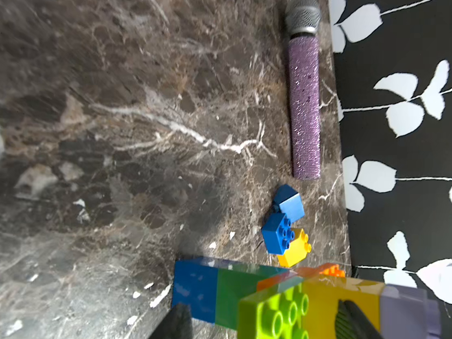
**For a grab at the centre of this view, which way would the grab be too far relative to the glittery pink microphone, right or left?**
left

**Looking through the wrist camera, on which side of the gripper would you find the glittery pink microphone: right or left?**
right

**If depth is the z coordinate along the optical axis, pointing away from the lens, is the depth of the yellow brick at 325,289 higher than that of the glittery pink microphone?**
no

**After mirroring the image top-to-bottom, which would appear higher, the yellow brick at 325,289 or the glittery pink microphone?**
the yellow brick

